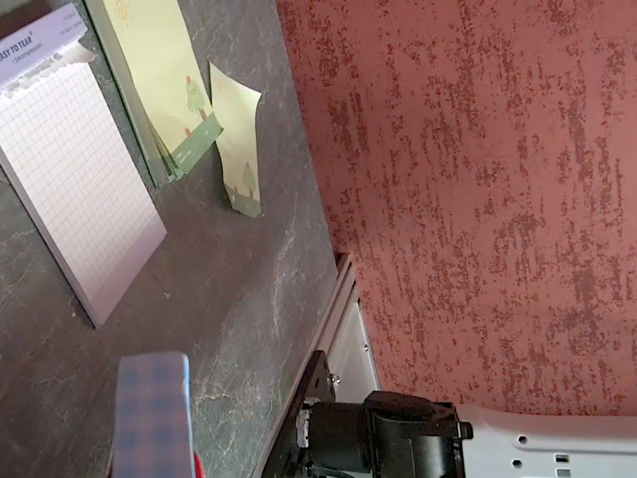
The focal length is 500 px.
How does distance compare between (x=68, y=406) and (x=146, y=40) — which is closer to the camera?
(x=68, y=406)

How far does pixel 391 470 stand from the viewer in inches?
18.32

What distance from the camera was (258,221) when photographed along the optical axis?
512 millimetres

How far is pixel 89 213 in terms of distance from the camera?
0.884 ft

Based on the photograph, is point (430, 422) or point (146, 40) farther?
point (430, 422)

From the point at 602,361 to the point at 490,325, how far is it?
0.130 meters

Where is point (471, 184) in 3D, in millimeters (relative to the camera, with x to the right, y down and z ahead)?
(176, -61, 739)

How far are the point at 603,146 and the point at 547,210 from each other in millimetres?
82

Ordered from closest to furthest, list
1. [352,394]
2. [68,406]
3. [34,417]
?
[34,417]
[68,406]
[352,394]

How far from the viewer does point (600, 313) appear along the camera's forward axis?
0.775m

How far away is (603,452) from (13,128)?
1.553 ft

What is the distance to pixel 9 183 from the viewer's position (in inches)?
8.74

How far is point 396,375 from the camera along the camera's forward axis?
2.883ft

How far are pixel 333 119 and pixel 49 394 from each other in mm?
574

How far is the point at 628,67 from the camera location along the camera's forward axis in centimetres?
66.6

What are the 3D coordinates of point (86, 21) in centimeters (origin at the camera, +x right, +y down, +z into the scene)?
(-14.1, -12.7, 29.5)

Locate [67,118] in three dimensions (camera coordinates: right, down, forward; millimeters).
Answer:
(-137, -64, 258)

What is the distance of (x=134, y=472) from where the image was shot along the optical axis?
9.0 centimetres

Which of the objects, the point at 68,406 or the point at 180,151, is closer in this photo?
the point at 68,406

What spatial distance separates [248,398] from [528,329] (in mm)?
484

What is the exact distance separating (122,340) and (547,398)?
2.328ft

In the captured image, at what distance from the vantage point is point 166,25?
35.7 centimetres

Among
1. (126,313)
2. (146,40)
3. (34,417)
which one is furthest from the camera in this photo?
(146,40)
